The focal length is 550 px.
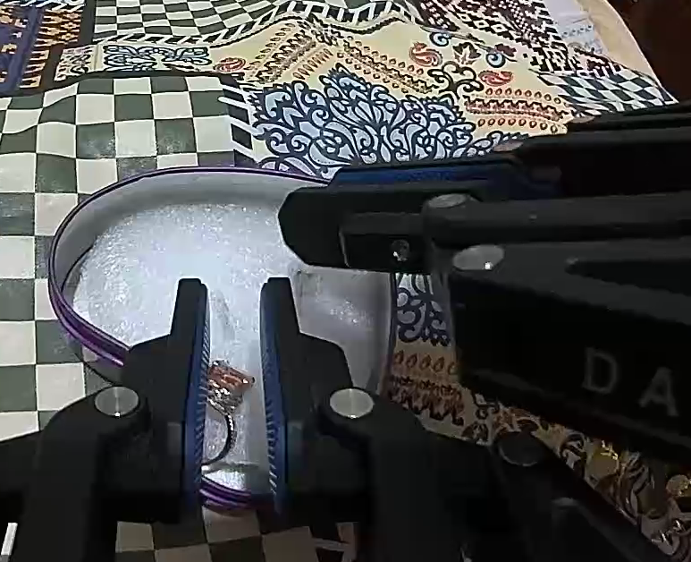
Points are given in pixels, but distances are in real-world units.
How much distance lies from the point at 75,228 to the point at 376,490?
114 millimetres

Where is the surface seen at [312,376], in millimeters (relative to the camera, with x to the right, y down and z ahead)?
(-5, 17, 96)

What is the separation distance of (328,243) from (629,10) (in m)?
2.313

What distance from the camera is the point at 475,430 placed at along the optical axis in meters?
0.157

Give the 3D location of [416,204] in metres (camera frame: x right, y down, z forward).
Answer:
(0.014, -0.014, 0.104)

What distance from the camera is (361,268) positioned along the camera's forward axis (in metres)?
0.116

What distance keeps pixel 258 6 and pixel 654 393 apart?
0.290 metres

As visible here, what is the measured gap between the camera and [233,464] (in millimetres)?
131

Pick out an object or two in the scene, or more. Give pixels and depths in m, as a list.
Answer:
- box (95, 226): 0.150 m

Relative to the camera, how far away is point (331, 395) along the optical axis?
90mm

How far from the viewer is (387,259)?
0.356 feet

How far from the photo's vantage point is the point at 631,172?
0.345 ft

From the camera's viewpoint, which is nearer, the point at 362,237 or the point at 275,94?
the point at 362,237

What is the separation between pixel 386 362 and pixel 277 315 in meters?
0.051

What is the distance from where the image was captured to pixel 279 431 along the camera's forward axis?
0.086 meters

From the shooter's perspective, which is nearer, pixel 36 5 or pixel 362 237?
pixel 362 237

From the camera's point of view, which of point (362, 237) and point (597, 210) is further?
point (362, 237)

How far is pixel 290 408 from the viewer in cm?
8.9
